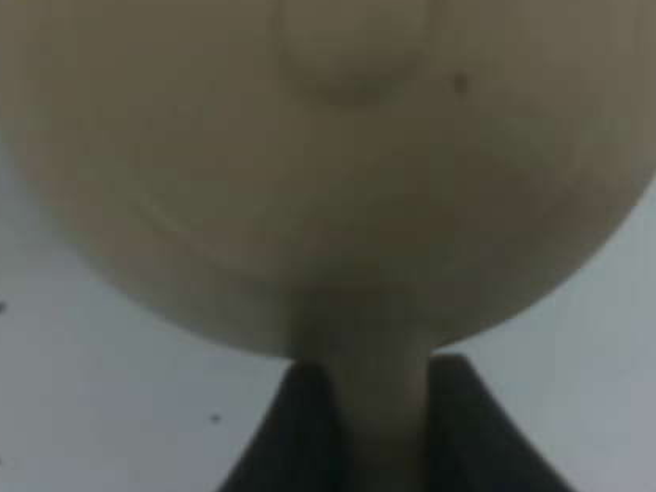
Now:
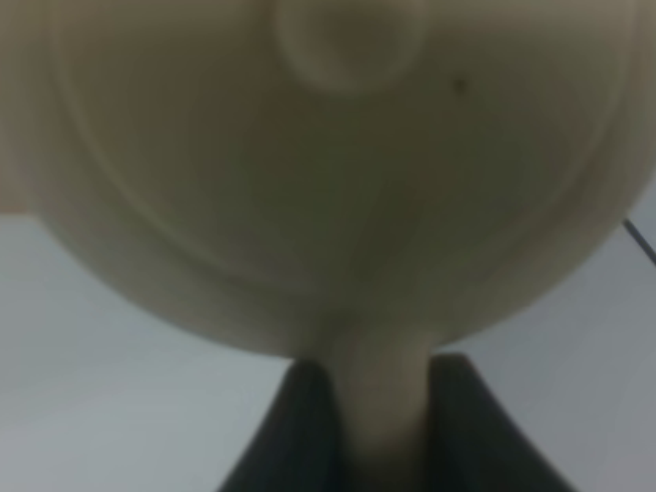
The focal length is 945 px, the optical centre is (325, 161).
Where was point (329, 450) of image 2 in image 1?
on the gripper
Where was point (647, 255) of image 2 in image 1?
out of view
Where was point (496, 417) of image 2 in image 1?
on the gripper
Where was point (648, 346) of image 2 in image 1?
out of view
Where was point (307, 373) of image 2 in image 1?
on the gripper
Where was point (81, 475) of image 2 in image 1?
out of view
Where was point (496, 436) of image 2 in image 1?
on the gripper
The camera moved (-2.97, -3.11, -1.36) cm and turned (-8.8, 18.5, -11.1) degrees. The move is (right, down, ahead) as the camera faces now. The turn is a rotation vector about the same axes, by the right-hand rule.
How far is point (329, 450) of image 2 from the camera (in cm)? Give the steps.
In image 1: it moves with the camera, so can't triangulate
Depth ≈ 9.5 cm
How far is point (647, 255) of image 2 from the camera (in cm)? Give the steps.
In image 1: out of view, so can't triangulate
Depth ≈ 55.9 cm
